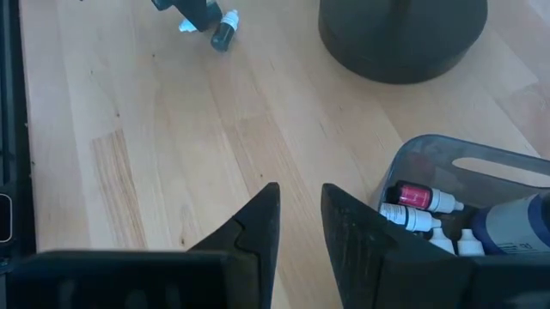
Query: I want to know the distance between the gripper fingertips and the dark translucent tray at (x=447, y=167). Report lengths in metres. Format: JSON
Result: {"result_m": 0.128}
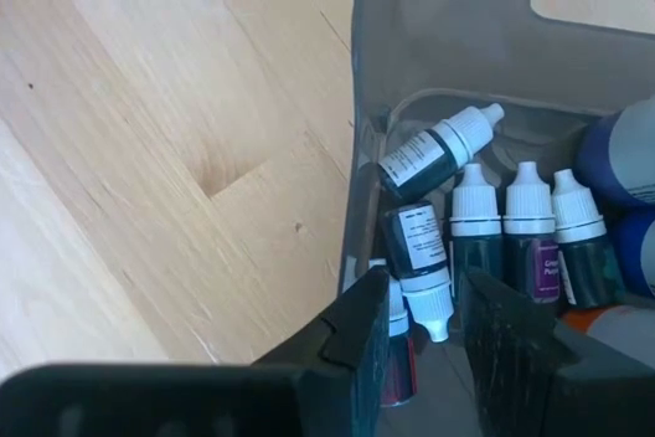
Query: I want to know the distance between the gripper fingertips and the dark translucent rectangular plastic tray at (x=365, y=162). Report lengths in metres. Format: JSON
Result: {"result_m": 0.064}
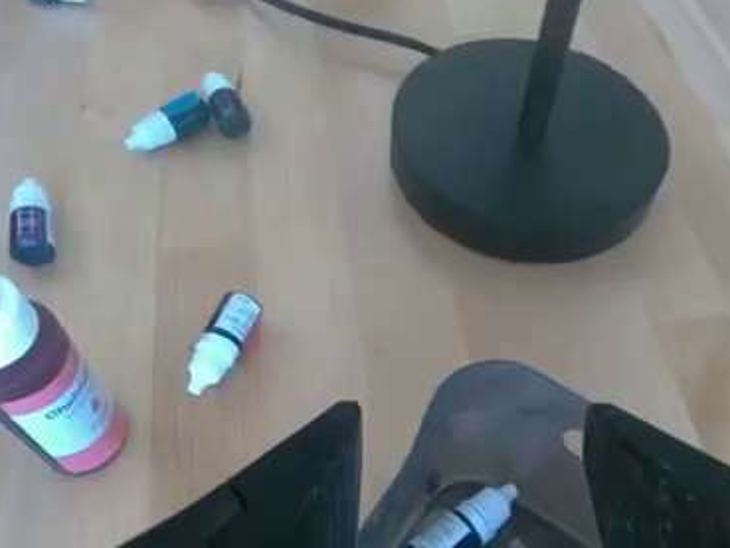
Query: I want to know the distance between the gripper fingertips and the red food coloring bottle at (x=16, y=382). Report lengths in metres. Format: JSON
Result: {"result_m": 0.156}
